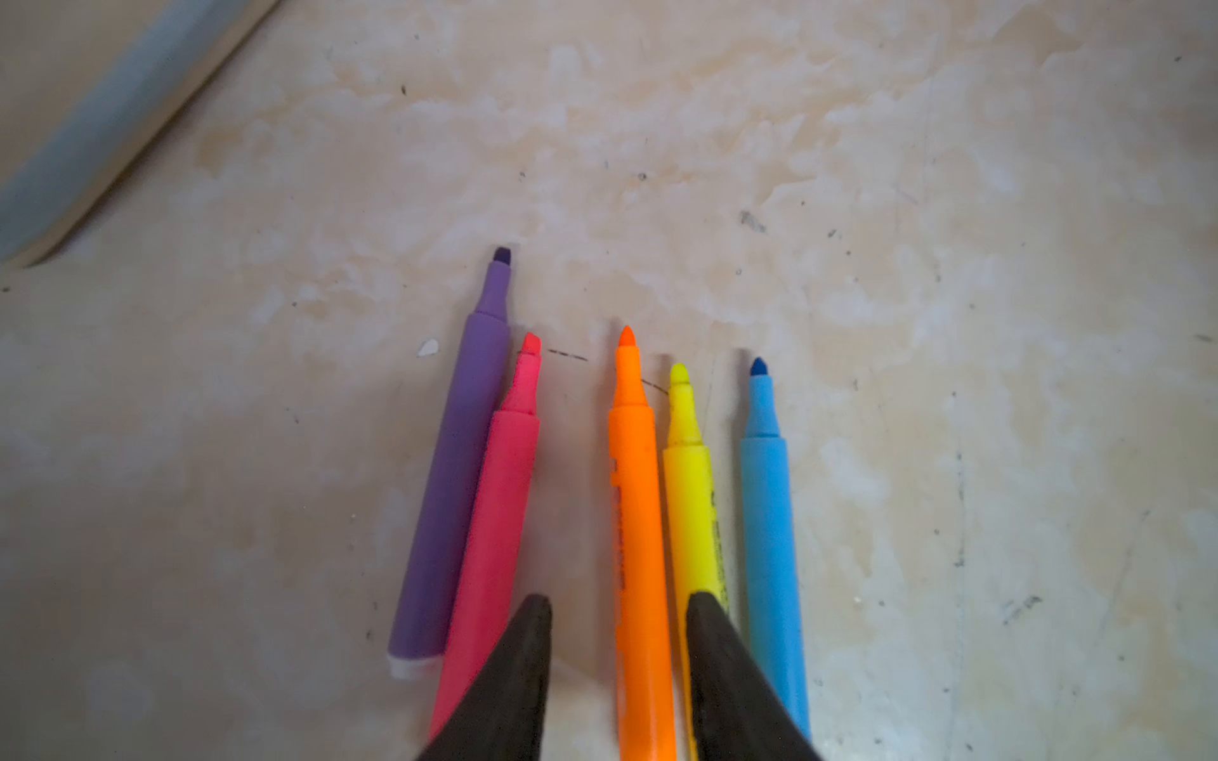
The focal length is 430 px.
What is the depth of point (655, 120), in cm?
17.3
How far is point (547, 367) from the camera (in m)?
0.15
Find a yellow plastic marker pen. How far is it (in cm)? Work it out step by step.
Pixel: (687, 458)
Edge pixels: (672, 562), (721, 558)
Apparent span = √((721 − 672)² + (562 − 558)²) = 49 px
Actual span ≈ 1.4 cm
Distance from the camera = focal length × actual span ÷ apparent span = 430 × 1.4 ÷ 49 = 12.3 cm
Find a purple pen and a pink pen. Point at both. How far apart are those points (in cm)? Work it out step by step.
Purple pen: pixel (438, 550), depth ≈ 12.0 cm
Pink pen: pixel (492, 545), depth ≈ 12.1 cm
Offset across the image ≈ 1.5 cm
Depth offset = 12.1 − 12.0 = 0.1 cm
Total distance = √(offset across the image² + depth offset²) = √(1.5² + 0.1²) = 1.5 cm
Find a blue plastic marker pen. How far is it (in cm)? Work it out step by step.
Pixel: (776, 630)
Edge pixels: (745, 550), (794, 546)
Apparent span = √((794 − 745)² + (550 − 546)²) = 49 px
Actual span ≈ 1.4 cm
Distance from the camera = focal length × actual span ÷ apparent span = 430 × 1.4 ÷ 49 = 12.3 cm
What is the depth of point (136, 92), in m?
0.14
